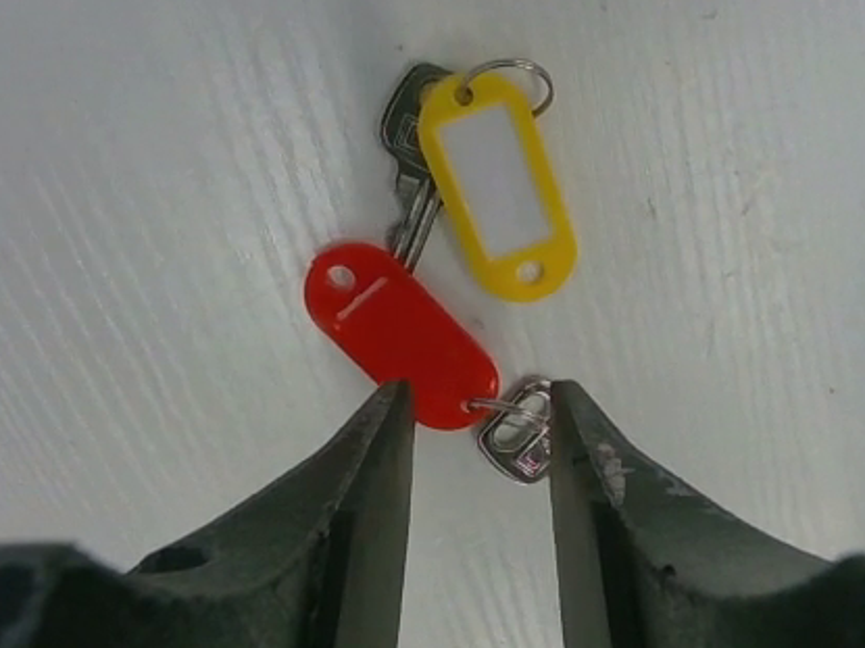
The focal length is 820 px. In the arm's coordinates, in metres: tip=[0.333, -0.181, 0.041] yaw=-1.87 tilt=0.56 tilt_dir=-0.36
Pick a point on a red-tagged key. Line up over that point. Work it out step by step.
Red-tagged key: pixel (363, 298)
Going straight down, the gripper lands at: (473, 350)
Error right in the picture ≈ -0.022 m
Error up in the picture ≈ 0.011 m
Picture right, in the arm's axes = (cos(yaw), sin(yaw)) = (cos(-1.87), sin(-1.87)) = (-0.295, -0.956)
Picture up, in the arm's axes = (-sin(yaw), cos(yaw)) = (0.956, -0.295)
Move = error right × picture right + error up × picture up = -0.022 × (-0.295, -0.956) + 0.011 × (0.956, -0.295) = (0.017, 0.018) m
Target = tip + move = (0.333, -0.181) + (0.017, 0.018) = (0.350, -0.163) m
Distance to move = √(0.017² + 0.018²) = 0.025 m
Lined up before moving (within 0.02 m)? 0.025 ≥ 0.02, so no
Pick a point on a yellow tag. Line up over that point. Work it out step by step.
Yellow tag: pixel (488, 163)
Going straight down, the gripper lands at: (473, 350)
Error right in the picture ≈ 0.004 m
Error up in the picture ≈ 0.039 m
Picture right, in the arm's axes = (cos(yaw), sin(yaw)) = (cos(-1.87), sin(-1.87)) = (-0.295, -0.956)
Picture up, in the arm's axes = (-sin(yaw), cos(yaw)) = (0.956, -0.295)
Move = error right × picture right + error up × picture up = 0.004 × (-0.295, -0.956) + 0.039 × (0.956, -0.295) = (0.036, -0.015) m
Target = tip + move = (0.333, -0.181) + (0.036, -0.015) = (0.369, -0.196) m
Distance to move = √(0.036² + (-0.015)²) = 0.039 m
Lined up before moving (within 0.02 m)? 0.039 ≥ 0.02, so no
